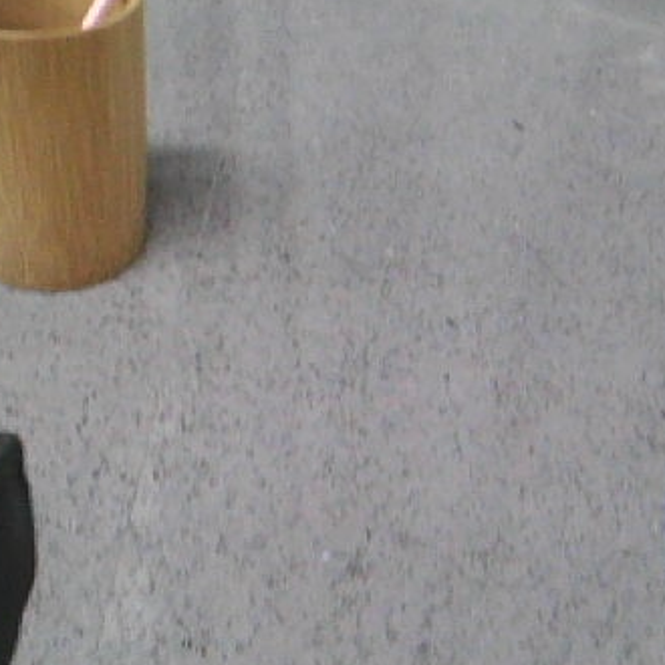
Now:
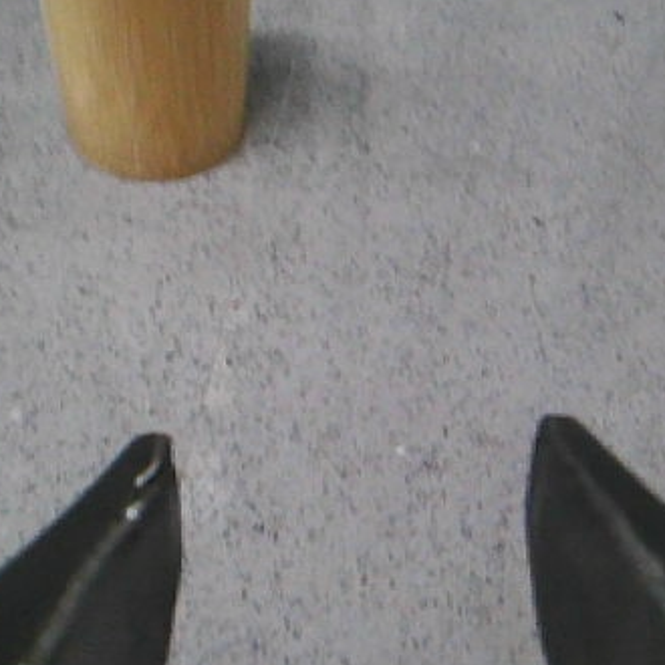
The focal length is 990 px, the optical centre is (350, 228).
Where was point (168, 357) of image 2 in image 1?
[94, 474]
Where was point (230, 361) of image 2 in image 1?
[157, 475]
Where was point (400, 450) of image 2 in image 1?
[324, 555]
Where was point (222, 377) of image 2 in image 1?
[149, 491]
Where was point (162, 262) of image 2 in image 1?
[88, 379]
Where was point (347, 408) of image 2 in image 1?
[273, 514]
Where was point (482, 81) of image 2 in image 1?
[394, 190]
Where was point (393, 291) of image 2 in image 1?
[315, 396]
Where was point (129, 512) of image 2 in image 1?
on the gripper
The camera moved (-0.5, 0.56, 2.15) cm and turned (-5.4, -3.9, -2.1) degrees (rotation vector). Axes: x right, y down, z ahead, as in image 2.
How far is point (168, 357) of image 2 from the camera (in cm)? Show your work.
Same point in image 1: (94, 474)
Lens distortion: small
Corrected for the turn = (94, 474) rotated by (5.4, 3.9, 2.1) degrees = (162, 366)
Parallax in y = 366 - 357 = 9 px, too small to triangulate
Depth ≈ 36.2 cm
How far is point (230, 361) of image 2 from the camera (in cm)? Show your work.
Same point in image 1: (157, 475)
Lens distortion: small
Corrected for the turn = (157, 475) rotated by (5.4, 3.9, 2.1) degrees = (222, 370)
Parallax in y = 370 - 361 = 9 px, too small to triangulate
Depth ≈ 36.5 cm
